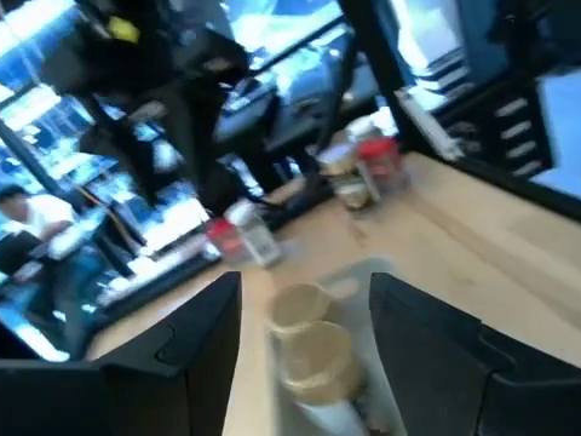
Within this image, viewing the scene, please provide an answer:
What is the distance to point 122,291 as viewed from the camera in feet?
2.681

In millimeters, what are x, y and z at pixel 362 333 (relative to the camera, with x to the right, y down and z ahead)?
(75, 122, 420)

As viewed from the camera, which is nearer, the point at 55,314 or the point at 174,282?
the point at 174,282

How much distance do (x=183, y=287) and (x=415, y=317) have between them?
0.695 metres

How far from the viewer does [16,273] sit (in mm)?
2001

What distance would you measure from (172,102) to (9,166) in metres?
3.398

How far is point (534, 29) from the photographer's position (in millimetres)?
724

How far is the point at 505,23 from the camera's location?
0.741 m

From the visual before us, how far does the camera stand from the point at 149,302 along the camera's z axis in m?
0.743

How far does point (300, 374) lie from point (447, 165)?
0.478m

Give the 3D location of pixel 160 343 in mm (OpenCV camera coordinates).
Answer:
(-22, 21, 64)

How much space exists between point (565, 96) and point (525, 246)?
6.587 feet

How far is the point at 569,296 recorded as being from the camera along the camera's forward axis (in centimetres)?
35.7

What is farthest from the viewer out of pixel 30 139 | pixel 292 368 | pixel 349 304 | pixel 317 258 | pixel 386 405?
pixel 30 139

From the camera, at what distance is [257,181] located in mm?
1058

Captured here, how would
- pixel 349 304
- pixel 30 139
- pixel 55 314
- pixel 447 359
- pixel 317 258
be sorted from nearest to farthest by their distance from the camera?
1. pixel 447 359
2. pixel 349 304
3. pixel 317 258
4. pixel 55 314
5. pixel 30 139

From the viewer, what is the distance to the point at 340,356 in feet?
0.888

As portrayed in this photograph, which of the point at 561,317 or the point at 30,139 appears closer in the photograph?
the point at 561,317

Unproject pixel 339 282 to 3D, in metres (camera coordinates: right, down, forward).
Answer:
(0.049, 0.067, 0.409)

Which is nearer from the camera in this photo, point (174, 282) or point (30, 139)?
point (174, 282)

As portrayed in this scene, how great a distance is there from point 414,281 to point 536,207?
0.162 m

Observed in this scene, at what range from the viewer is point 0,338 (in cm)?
119.9

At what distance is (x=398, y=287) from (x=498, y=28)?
2.726ft
